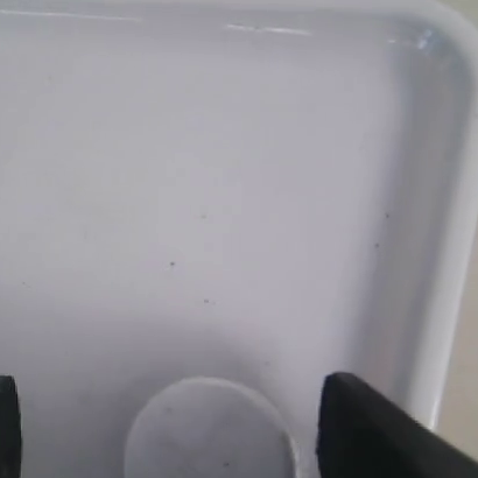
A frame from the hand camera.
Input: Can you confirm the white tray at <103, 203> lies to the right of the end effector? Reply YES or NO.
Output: NO.
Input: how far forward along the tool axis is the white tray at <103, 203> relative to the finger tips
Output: Still 71 millimetres.
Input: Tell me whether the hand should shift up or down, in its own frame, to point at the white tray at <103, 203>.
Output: The gripper should go up.
